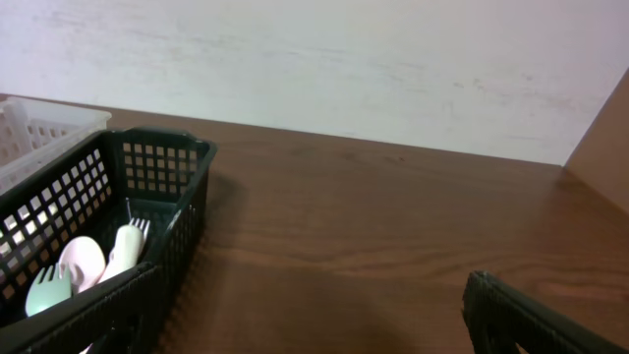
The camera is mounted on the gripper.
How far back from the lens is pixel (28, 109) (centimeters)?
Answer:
35.8
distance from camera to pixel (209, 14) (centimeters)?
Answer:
51.2
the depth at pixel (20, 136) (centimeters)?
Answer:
35.1
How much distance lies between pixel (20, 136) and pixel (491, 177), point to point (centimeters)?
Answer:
68.1
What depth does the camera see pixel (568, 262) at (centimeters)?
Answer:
39.0
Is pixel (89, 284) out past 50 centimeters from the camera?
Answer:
nope
